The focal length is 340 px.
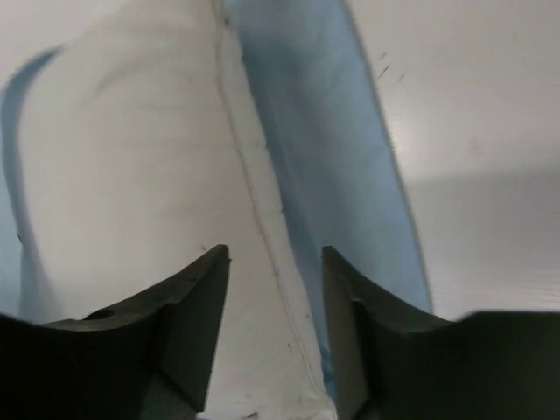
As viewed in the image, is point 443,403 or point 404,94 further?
point 404,94

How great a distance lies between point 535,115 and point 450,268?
0.119m

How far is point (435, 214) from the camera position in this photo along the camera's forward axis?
0.260 m

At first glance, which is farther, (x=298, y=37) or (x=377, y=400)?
(x=298, y=37)

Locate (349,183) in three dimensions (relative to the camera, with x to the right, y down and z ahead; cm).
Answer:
(5.2, -2.0, 28.8)

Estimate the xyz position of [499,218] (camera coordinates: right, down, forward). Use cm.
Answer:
(14.8, 0.8, 23.9)

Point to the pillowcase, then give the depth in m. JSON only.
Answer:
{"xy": [324, 149], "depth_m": 0.293}

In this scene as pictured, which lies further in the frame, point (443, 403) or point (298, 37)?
point (298, 37)

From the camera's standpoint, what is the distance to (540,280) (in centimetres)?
23.4

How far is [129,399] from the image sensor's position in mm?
63

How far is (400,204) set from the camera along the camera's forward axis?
10.67 inches

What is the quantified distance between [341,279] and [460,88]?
0.646 feet

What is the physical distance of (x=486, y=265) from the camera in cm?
24.9

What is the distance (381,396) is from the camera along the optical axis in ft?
0.206

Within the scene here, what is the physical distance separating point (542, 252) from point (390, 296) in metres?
0.201

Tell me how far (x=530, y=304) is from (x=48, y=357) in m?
0.286

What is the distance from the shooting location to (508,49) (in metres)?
0.216

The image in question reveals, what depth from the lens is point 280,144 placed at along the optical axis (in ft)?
1.028

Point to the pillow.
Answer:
(131, 166)
